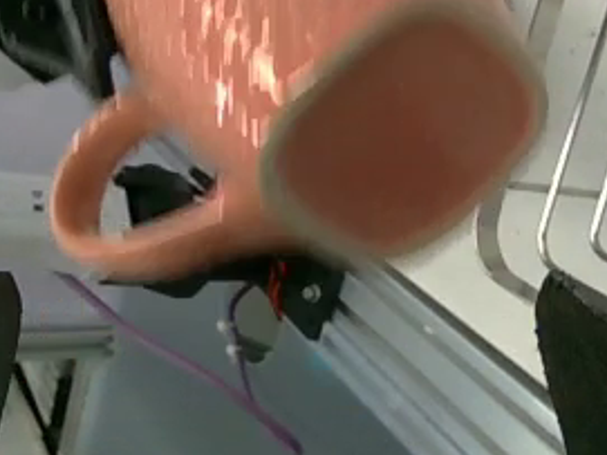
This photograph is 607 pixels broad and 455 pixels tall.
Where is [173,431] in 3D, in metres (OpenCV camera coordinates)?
(-0.127, 0.196, 0.876)

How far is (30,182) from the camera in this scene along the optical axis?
597 millimetres

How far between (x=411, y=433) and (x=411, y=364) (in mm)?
43

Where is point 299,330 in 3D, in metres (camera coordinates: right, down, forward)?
(-0.004, 0.076, 0.676)

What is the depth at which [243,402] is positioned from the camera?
0.754 meters

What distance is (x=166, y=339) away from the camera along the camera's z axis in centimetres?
88.4

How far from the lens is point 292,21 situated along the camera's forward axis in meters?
0.138

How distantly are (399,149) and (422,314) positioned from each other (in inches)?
17.13

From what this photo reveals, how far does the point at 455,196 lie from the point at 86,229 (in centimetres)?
8.6

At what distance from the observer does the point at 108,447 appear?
1.008 m

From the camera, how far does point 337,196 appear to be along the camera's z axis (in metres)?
0.151

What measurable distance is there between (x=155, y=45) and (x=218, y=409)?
671mm

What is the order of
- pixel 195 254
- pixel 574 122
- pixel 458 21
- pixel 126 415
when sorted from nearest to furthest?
pixel 458 21 < pixel 195 254 < pixel 574 122 < pixel 126 415

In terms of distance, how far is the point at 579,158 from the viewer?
47.3cm

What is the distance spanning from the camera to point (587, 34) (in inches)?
18.36

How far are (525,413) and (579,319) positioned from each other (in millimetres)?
396

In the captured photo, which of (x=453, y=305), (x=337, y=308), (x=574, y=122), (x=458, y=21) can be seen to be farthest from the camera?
(x=337, y=308)

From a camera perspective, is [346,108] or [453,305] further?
[453,305]

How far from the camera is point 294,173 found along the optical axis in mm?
146

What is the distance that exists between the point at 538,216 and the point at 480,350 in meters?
0.090

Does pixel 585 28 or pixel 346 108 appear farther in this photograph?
pixel 585 28

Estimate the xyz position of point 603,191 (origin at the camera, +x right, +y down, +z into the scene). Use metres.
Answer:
(0.136, -0.017, 0.403)

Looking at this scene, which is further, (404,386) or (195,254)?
(404,386)
